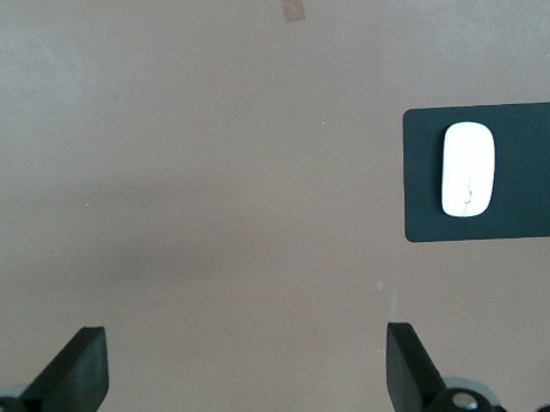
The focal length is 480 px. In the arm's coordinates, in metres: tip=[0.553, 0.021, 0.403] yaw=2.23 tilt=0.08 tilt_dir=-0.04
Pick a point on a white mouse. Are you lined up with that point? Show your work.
White mouse: pixel (468, 143)
Where the gripper would land: (287, 156)
Error right in the picture ≈ 0.209 m
Error up in the picture ≈ 0.015 m
Picture right, in the arm's axes = (cos(yaw), sin(yaw)) = (cos(2.23), sin(2.23)) = (-0.612, 0.790)
Picture up, in the arm's axes = (-sin(yaw), cos(yaw)) = (-0.790, -0.612)
Move = error right × picture right + error up × picture up = 0.209 × (-0.612, 0.790) + 0.015 × (-0.790, -0.612) = (-0.140, 0.156) m
New position = tip + move = (0.553, 0.021) + (-0.140, 0.156) = (0.413, 0.177) m
Length of the move = √((-0.140)² + 0.156²) = 0.210 m
Lined up (within 0.02 m)? 0.210 ≥ 0.02, so no
